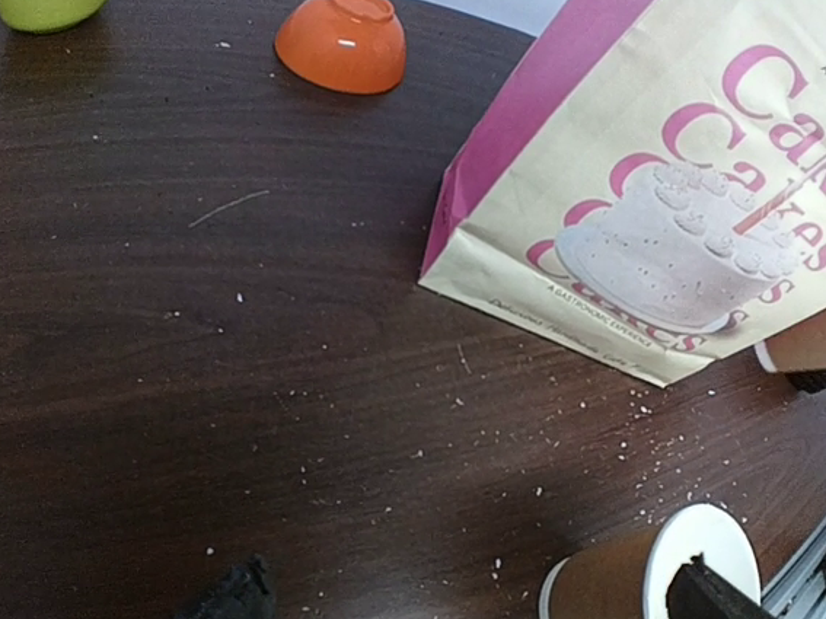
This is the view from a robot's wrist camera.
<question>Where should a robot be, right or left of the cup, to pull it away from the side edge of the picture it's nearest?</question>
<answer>left</answer>
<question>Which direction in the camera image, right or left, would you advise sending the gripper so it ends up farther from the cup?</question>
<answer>left</answer>
